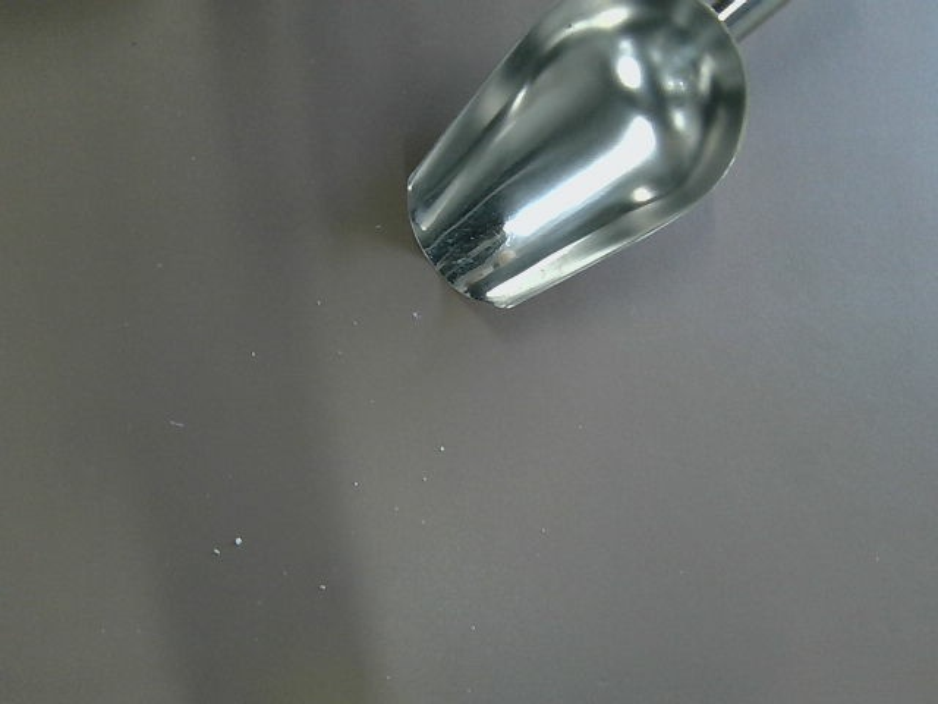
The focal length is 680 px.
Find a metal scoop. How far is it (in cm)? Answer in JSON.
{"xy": [588, 145], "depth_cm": 28.0}
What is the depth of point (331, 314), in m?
0.307
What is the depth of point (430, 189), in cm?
28.7
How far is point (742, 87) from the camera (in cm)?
26.7
